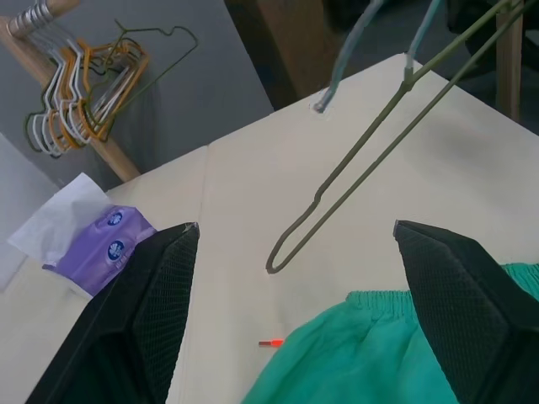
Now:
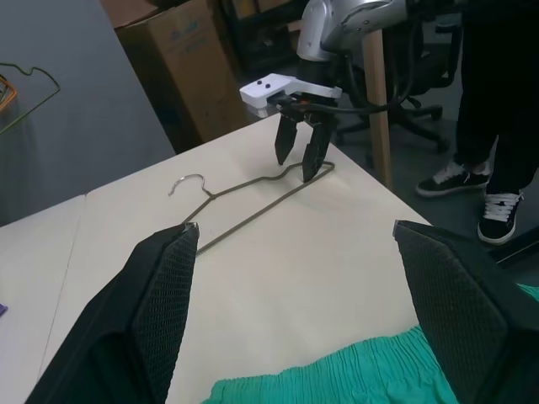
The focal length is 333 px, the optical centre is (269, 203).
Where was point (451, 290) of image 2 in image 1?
on the gripper
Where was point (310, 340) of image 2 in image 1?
hidden
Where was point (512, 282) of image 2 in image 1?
on the gripper
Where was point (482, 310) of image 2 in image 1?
on the gripper
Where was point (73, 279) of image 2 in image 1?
[208, 214]
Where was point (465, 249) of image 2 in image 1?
on the gripper
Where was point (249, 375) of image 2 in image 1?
[378, 293]
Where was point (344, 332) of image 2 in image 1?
hidden
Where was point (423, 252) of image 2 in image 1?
on the gripper
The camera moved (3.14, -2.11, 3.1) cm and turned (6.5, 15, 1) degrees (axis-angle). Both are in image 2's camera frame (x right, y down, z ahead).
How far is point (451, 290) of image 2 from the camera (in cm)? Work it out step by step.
In image 1: it moves with the camera, so can't triangulate
Estimated depth ≈ 7.3 cm
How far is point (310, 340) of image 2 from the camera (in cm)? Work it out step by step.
In image 1: hidden, so can't triangulate
Estimated depth ≈ 23.1 cm
